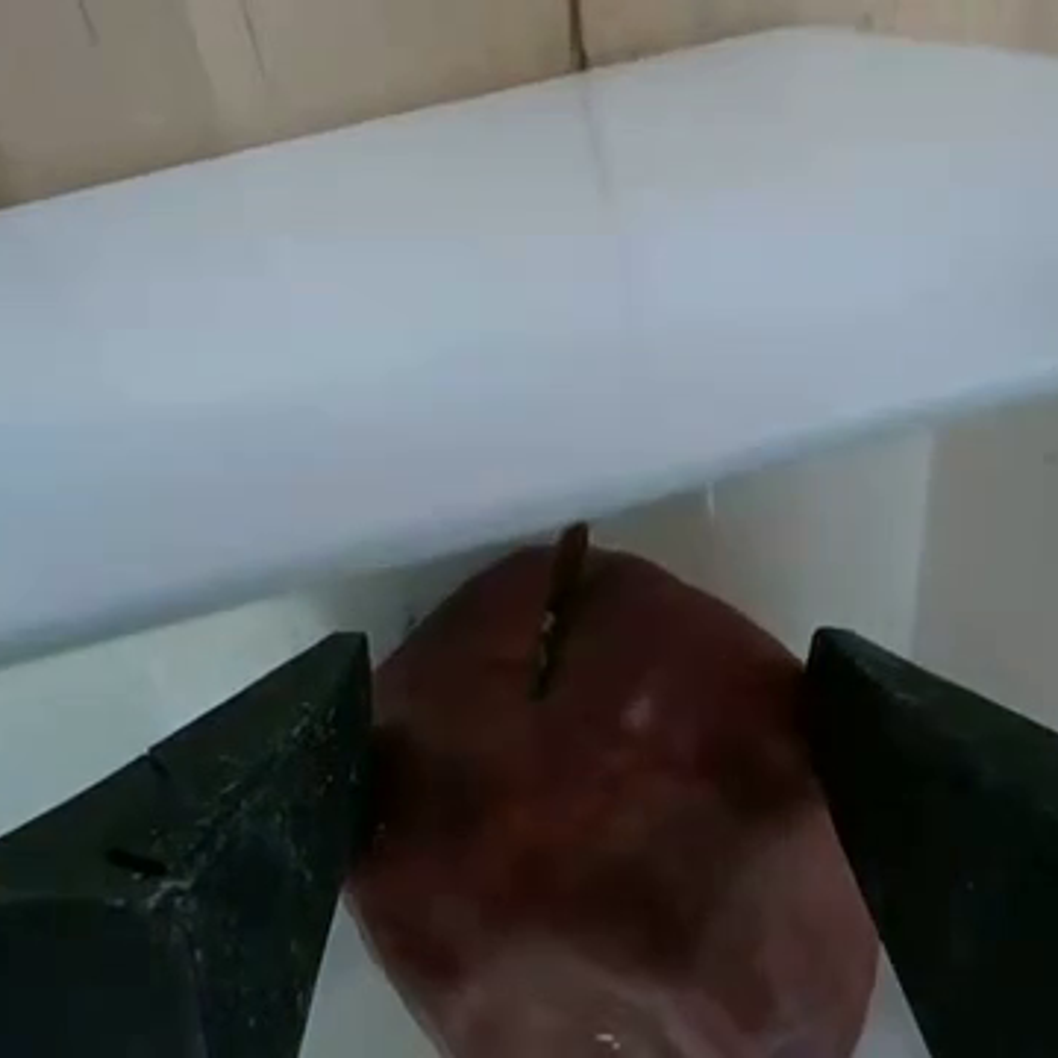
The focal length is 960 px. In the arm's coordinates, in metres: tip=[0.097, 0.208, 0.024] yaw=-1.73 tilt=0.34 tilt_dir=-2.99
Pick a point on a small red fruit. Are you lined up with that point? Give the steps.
Small red fruit: pixel (598, 794)
Spot straight below the gripper: (618, 694)
Offset right in the image ≈ -0.005 m
Offset up in the image ≈ 0.003 m
Image right, in the arm's axes = (cos(yaw), sin(yaw)) = (cos(-1.73), sin(-1.73)) = (-0.159, -0.987)
Image up, in the arm's axes = (-sin(yaw), cos(yaw)) = (0.987, -0.159)
Move = offset right × image right + offset up × image up = -0.005 × (-0.159, -0.987) + 0.003 × (0.987, -0.159) = (0.004, 0.004) m
Goal = tip + move = (0.097, 0.208) + (0.004, 0.004) = (0.101, 0.212) m
Length of the move = √(0.004² + 0.004²) = 0.006 m
Lined up (within 0.02 m)? 0.006 < 0.02, so yes
